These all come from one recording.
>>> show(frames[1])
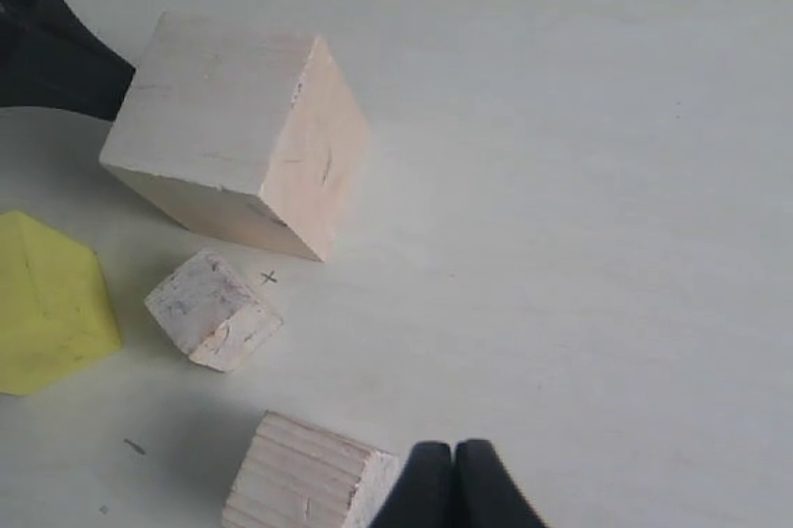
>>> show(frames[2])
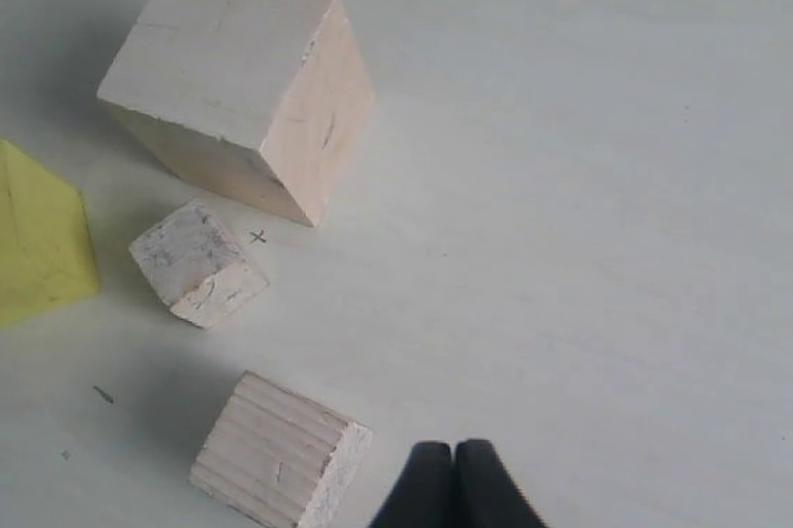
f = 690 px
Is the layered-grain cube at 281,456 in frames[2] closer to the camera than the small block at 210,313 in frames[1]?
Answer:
Yes
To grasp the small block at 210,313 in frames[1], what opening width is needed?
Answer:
5.3 cm
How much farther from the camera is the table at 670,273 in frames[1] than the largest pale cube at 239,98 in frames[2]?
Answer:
4.4 cm
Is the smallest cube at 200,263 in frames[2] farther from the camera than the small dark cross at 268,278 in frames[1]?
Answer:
No
